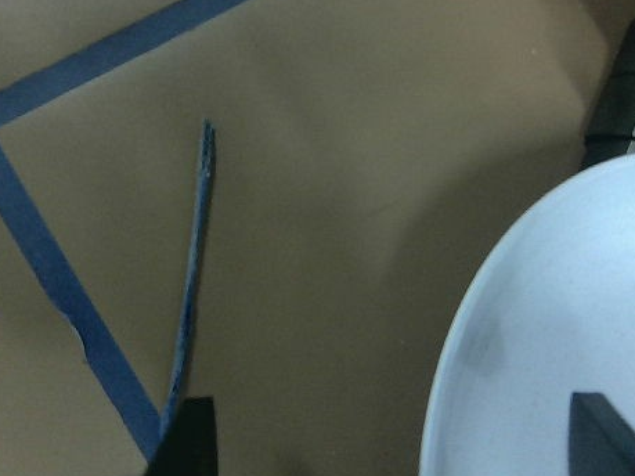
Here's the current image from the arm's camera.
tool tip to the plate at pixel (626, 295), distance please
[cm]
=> 8.8 cm
